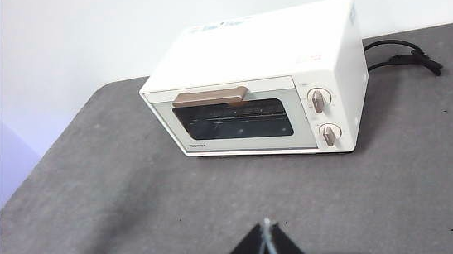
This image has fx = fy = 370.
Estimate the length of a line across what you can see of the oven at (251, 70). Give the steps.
Actual span ≈ 26.3 cm
Endpoints: (240, 18), (269, 154)
Apparent span = √((269 − 240)² + (154 − 18)²) = 139 px
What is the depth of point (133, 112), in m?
1.02
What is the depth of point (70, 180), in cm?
89.3
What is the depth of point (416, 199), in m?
0.57
